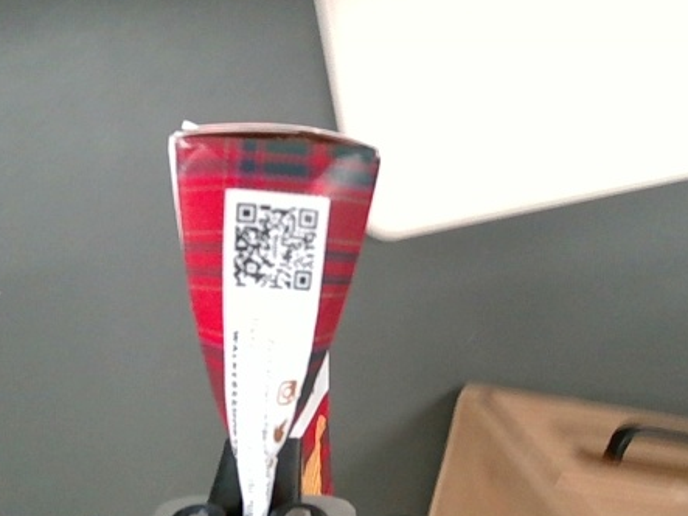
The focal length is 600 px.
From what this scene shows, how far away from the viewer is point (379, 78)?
0.51 meters

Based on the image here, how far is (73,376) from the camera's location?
1.713 feet

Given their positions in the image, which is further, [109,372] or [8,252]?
[109,372]

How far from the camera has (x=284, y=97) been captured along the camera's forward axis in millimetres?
501

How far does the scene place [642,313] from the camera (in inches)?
23.02

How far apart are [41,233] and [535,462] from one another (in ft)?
1.41

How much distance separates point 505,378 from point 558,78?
0.27 m

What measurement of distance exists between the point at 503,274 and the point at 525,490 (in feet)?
0.66

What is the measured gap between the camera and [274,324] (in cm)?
10.8

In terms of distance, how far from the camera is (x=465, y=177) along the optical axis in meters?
0.53

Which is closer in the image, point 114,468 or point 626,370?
point 114,468

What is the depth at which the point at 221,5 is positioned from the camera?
480mm

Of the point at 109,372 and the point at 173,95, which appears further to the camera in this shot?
the point at 109,372

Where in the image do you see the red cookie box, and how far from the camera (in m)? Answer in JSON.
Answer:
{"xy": [267, 308], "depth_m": 0.108}

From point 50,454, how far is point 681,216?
61.8 cm

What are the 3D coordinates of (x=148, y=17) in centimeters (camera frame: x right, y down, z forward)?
(-15.7, -19.2, 47.4)

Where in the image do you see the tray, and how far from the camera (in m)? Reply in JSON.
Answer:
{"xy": [549, 44], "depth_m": 0.521}

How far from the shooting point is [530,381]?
58.5 cm

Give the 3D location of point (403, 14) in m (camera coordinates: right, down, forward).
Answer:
(0.047, -0.198, 0.500)
